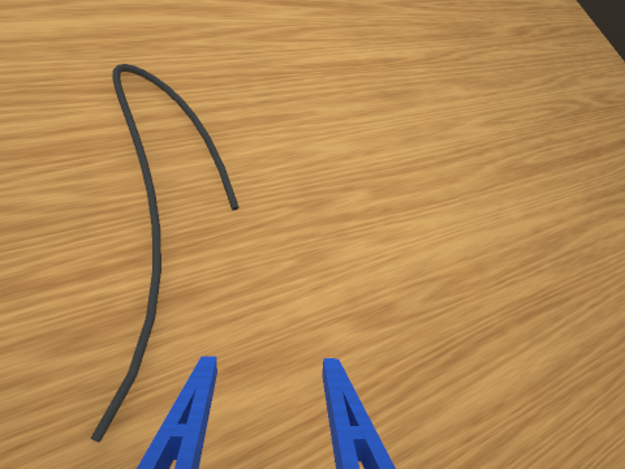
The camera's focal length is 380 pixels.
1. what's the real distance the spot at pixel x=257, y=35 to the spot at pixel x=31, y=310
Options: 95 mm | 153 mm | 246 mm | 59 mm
246 mm
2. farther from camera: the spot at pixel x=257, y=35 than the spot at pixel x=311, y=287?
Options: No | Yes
Yes
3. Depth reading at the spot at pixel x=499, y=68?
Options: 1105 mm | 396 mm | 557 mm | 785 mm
396 mm
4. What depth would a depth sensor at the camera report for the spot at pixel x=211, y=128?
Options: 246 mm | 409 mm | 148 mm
246 mm
